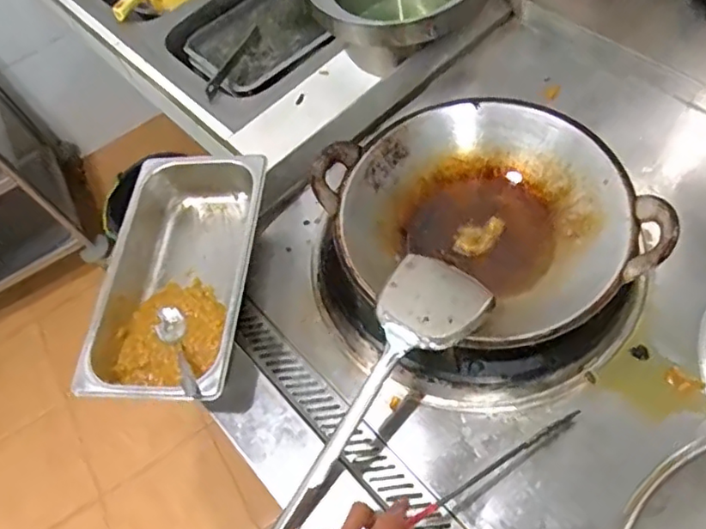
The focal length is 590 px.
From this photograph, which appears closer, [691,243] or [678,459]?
[678,459]

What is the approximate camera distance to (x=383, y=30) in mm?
948

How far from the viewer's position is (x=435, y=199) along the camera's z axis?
0.773 m

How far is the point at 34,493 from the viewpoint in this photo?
1.598 meters

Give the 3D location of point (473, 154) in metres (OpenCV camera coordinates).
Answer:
(0.157, -0.144, 0.772)

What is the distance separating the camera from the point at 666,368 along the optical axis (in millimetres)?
663

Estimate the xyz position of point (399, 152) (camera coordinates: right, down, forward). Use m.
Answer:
(0.061, -0.146, 0.770)

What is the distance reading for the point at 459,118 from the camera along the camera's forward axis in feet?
2.503

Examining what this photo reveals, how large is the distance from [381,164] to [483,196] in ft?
0.456

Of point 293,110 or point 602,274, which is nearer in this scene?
point 602,274

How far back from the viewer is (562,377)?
2.222ft

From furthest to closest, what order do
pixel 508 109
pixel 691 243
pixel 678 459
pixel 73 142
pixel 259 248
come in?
1. pixel 73 142
2. pixel 691 243
3. pixel 259 248
4. pixel 508 109
5. pixel 678 459

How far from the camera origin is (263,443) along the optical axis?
2.175 feet

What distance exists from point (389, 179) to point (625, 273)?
30.4 cm

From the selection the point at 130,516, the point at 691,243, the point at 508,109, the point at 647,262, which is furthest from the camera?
the point at 130,516

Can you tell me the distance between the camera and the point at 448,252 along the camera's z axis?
0.739m

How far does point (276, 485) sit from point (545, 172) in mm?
494

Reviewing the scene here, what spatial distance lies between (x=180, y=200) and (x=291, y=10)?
2.001ft

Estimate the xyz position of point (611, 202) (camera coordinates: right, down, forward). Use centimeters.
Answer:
(30.0, -7.2, 68.5)

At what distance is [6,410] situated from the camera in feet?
5.170

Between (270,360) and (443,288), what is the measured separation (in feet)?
0.781

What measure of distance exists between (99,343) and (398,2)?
76.1 cm

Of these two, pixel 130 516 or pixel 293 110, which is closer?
pixel 293 110
